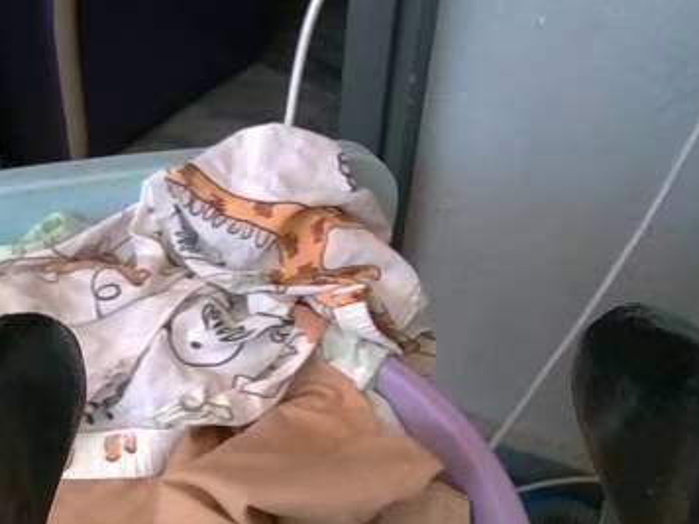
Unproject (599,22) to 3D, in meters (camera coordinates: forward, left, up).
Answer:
(0.791, -0.236, 0.226)

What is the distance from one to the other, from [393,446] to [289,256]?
12.7cm

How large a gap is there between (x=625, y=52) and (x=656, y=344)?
772 millimetres

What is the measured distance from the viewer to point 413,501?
1.196 feet

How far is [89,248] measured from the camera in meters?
0.447

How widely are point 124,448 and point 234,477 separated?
8.7cm

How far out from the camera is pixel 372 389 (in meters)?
0.423

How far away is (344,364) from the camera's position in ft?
1.389

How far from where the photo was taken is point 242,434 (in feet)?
1.239

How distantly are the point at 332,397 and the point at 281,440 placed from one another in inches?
1.99

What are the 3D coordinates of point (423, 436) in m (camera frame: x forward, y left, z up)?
(0.408, -0.038, -0.090)

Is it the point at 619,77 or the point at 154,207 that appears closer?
the point at 154,207

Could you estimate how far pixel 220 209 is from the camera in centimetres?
43.9

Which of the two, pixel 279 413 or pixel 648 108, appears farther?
pixel 648 108

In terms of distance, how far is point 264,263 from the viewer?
434mm

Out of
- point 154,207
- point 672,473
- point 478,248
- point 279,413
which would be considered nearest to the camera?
point 672,473

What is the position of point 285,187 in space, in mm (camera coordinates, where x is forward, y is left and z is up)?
(446, 36, 41)

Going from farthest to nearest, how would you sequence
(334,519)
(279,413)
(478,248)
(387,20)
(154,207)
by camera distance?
(478,248) > (387,20) > (154,207) > (279,413) > (334,519)

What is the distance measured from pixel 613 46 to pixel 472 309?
0.343 metres

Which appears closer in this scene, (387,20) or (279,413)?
(279,413)

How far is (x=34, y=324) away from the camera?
93 millimetres

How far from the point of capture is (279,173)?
17.78 inches
